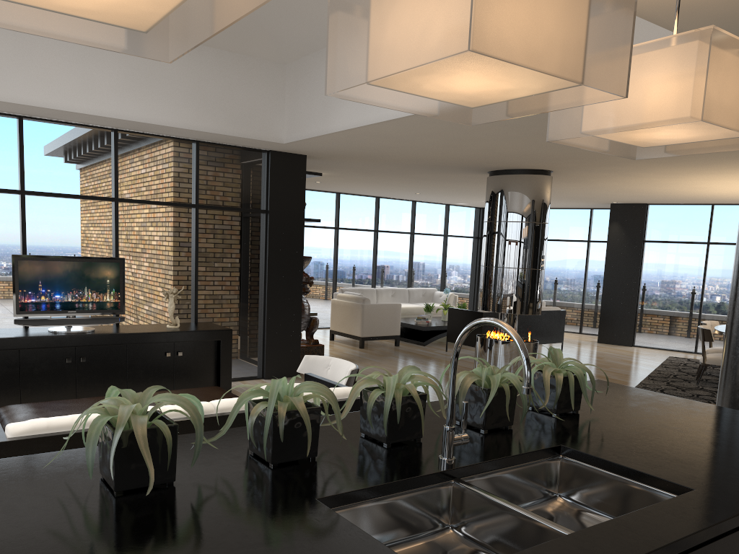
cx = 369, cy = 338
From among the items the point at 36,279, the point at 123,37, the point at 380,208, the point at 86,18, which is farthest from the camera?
the point at 380,208

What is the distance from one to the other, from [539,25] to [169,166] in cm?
619

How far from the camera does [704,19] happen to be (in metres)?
2.86

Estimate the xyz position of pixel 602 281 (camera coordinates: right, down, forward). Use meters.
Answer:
(5.04, -1.22, 13.77)

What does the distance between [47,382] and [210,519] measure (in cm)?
521

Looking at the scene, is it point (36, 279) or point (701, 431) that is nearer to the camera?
point (701, 431)

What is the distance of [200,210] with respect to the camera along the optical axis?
282 inches

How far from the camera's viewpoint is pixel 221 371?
6.72 metres

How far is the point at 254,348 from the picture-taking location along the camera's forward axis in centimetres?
778

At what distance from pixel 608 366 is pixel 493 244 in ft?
10.3

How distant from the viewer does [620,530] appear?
1.37 meters

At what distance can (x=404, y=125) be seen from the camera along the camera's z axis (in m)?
5.59

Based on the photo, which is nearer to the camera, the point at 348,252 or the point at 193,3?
the point at 193,3

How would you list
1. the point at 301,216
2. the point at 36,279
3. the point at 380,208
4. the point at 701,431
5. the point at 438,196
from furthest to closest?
the point at 380,208 → the point at 438,196 → the point at 301,216 → the point at 36,279 → the point at 701,431

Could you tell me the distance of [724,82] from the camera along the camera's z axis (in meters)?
1.82

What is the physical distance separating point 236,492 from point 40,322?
5.26 m

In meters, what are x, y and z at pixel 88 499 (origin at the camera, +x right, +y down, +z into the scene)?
(-0.62, 0.36, 1.41)

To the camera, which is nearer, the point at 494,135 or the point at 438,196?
the point at 494,135

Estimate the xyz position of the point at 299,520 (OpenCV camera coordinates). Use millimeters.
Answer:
(-149, 386, 1349)

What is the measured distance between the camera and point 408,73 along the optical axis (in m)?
1.55

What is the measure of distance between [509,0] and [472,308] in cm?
1421

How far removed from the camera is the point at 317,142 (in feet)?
22.1

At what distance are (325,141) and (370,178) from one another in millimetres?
3346
